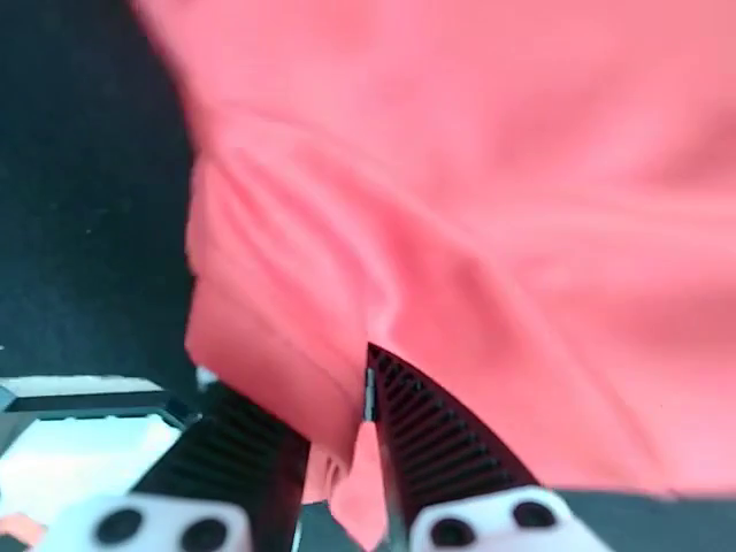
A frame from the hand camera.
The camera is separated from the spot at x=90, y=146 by 12 centimetres.
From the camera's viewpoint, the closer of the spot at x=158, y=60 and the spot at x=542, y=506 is the spot at x=542, y=506.
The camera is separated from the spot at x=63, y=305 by 15 centimetres.
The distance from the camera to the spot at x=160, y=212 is 13 centimetres.
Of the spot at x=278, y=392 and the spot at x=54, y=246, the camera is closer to the spot at x=278, y=392.
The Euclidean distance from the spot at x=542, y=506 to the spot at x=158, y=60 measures 11 centimetres.
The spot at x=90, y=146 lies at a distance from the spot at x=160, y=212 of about 2 centimetres.
